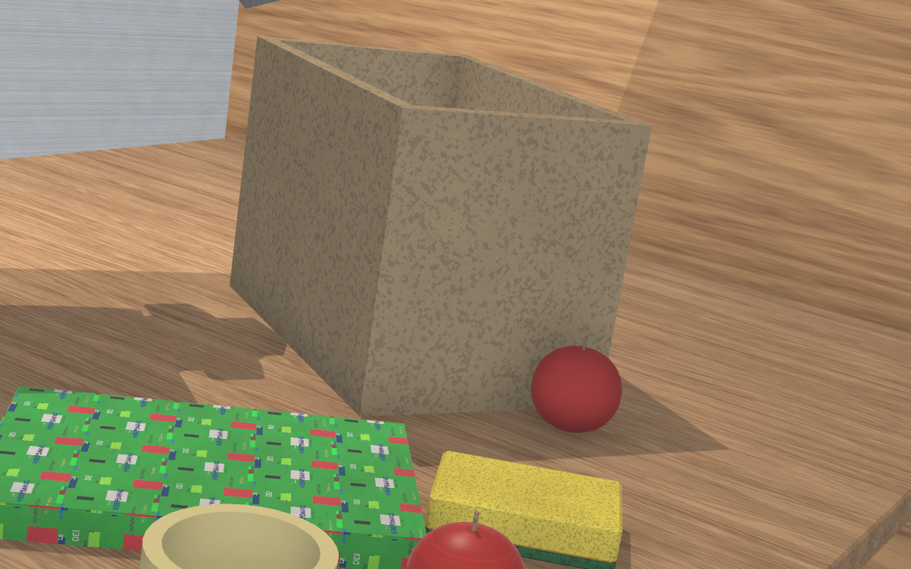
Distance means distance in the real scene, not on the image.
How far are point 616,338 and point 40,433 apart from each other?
1.922ft

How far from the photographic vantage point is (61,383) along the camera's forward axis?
3.242 feet

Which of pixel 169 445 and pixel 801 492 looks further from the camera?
pixel 801 492

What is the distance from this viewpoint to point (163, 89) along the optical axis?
459.4 centimetres

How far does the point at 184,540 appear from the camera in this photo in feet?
2.350

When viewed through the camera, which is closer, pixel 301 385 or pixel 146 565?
pixel 146 565

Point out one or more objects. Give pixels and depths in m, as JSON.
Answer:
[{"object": "sponge", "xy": [532, 508], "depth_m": 0.833}]

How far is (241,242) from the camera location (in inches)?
48.71

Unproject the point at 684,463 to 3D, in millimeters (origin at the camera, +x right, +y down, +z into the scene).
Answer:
(162, 126, 1017)

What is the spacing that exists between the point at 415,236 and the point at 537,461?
17.5 centimetres

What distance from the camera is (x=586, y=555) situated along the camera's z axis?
2.722 ft

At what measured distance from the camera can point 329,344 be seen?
106.0 cm

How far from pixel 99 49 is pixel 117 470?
3769 millimetres

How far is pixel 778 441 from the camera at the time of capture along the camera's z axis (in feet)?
3.575

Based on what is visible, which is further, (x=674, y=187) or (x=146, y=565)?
(x=674, y=187)

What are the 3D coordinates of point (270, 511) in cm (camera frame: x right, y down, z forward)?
(-9.4, 11.6, 73.5)

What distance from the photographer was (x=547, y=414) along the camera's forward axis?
1025 mm

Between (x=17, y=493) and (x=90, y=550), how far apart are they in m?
0.050
